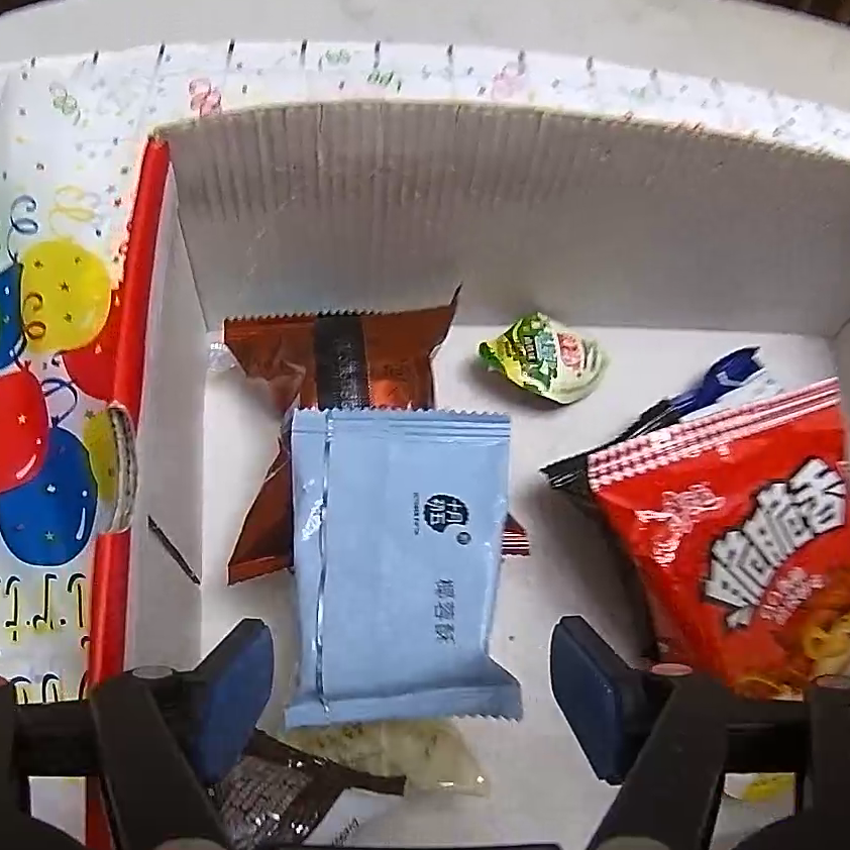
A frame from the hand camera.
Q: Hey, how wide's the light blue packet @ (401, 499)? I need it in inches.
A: Maybe 2.1 in.
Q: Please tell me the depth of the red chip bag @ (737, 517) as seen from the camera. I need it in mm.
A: About 213 mm.
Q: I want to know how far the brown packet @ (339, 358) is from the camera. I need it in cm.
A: The depth is 22.3 cm.
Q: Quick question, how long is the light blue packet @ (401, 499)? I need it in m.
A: Approximately 0.082 m.
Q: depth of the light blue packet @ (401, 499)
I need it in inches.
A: Its depth is about 7.8 in.
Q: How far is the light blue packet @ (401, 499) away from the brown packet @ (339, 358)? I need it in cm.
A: About 5.1 cm, straight-line.
